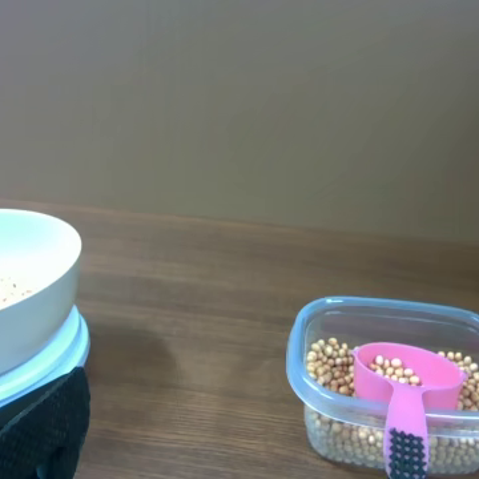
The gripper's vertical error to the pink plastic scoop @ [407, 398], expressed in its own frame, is 12 cm down.
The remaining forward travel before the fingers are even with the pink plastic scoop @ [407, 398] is 12 cm.
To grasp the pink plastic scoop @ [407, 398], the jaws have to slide right.
